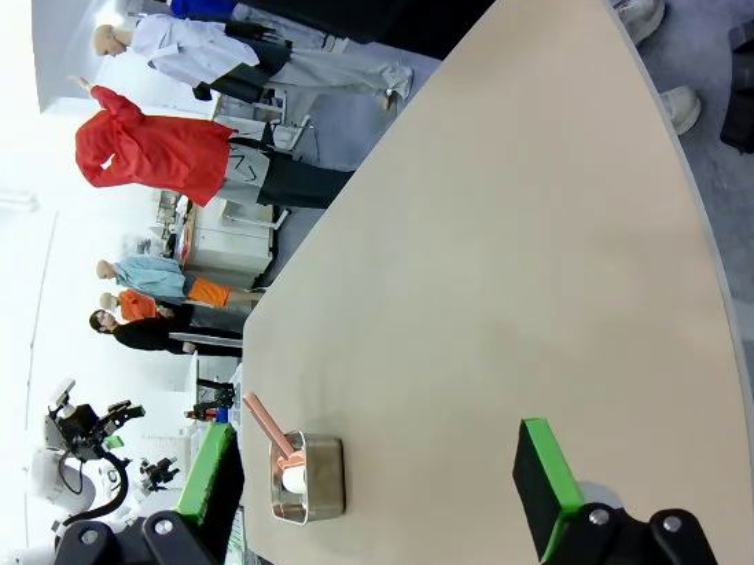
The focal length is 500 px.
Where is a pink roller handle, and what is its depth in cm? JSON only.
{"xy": [250, 397], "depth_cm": 67.5}
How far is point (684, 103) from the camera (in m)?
0.964
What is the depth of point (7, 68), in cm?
302.1
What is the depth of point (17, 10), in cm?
260.3
